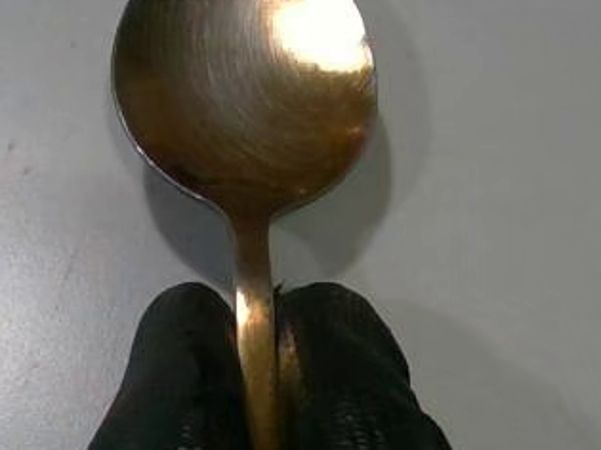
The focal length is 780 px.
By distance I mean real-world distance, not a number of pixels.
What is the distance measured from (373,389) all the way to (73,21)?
0.088m

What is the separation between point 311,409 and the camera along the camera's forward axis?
0.244ft

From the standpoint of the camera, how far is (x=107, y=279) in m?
0.114

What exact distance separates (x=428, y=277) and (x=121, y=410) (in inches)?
2.45

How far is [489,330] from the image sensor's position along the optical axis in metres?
0.119

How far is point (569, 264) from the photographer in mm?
125

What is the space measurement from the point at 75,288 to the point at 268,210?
31 mm

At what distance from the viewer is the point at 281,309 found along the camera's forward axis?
0.095 m

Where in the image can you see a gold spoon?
(243, 71)

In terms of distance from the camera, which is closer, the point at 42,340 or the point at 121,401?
the point at 121,401

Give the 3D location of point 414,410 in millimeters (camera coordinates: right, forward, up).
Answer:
(10, 74, -17)

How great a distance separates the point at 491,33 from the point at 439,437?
8.8 centimetres

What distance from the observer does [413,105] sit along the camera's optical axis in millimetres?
133

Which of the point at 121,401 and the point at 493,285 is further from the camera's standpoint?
the point at 493,285

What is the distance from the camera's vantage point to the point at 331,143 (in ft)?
0.364

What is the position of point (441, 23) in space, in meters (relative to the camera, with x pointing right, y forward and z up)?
(0.024, 0.140, 0.035)

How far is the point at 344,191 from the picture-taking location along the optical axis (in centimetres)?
12.6
